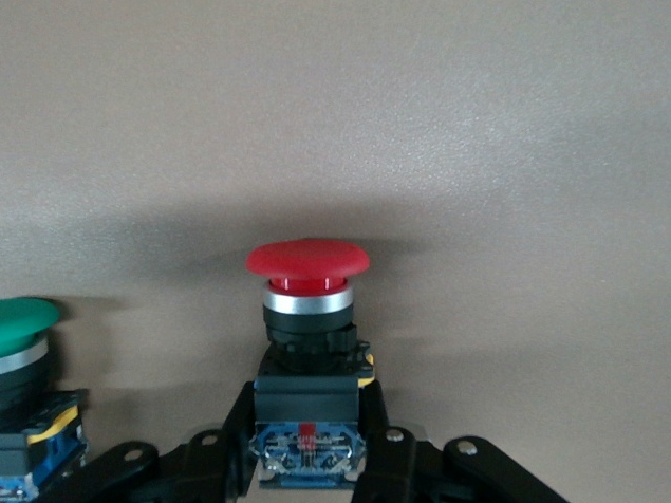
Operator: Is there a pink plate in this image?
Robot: No.
Operator: At what distance from the camera does the spot at <609, 266> appear?
Robot: Looks like 14.5 cm.
Operator: Now find how far the red button at <308, 317> is from the spot at <341, 284>.
Robot: About 1.7 cm.
